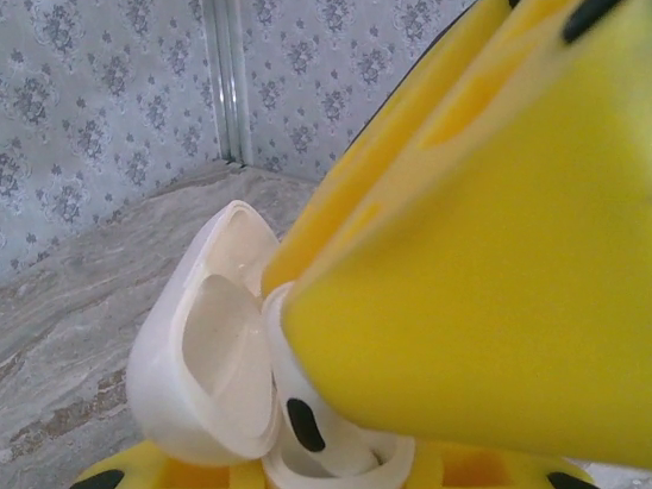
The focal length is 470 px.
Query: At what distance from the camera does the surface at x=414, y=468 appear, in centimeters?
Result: 6.2 centimeters
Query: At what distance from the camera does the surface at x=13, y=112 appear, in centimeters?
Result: 49.9 centimeters
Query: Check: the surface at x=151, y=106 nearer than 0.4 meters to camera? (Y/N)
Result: N
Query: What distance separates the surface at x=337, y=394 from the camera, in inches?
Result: 1.8 inches
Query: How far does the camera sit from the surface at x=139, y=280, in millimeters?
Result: 513 millimeters
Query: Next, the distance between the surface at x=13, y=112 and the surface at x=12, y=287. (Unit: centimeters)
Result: 18.8 centimeters
